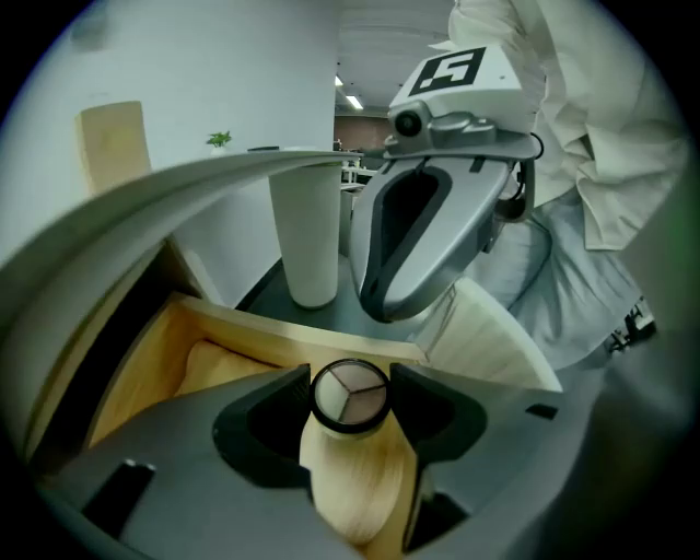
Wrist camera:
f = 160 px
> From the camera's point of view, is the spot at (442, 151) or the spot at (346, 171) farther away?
The spot at (346, 171)
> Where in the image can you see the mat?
No mat visible
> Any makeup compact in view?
Yes
